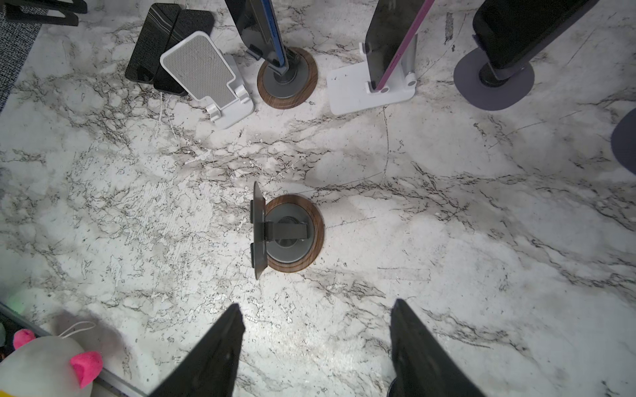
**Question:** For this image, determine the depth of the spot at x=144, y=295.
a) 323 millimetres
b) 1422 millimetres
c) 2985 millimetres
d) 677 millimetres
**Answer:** a

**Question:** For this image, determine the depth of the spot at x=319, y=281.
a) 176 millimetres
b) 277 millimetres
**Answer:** b

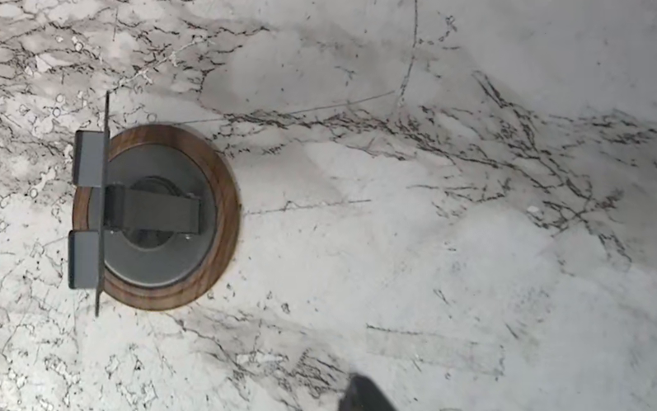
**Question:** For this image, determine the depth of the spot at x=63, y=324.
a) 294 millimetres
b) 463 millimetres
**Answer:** a

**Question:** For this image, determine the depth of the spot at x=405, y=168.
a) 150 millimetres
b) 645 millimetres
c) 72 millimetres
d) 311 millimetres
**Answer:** d

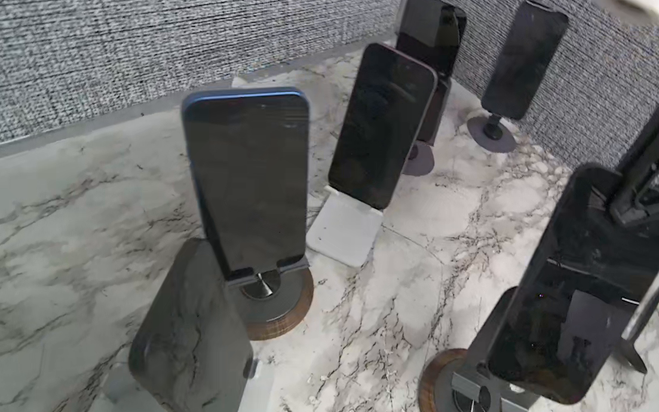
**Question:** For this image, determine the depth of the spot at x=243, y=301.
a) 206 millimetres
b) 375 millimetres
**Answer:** b

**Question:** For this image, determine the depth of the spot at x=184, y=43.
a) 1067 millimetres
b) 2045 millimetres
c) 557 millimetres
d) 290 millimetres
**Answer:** c

